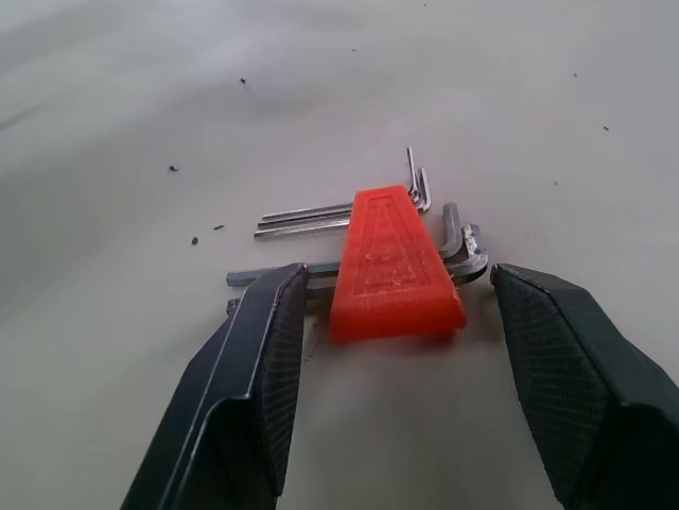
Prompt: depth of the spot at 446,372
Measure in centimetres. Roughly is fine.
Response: 9cm.

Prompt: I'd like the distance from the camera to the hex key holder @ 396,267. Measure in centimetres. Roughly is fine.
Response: 10cm.

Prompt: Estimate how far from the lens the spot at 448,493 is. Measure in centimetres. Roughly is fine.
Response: 8cm.

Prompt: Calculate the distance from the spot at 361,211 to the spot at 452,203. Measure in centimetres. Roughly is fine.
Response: 3cm.

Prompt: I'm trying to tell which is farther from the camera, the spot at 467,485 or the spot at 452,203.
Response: The spot at 452,203.

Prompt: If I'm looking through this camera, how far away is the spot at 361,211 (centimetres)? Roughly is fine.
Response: 12cm.

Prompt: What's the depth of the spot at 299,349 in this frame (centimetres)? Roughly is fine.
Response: 9cm.

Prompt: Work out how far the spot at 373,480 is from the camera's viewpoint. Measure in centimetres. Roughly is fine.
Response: 8cm.

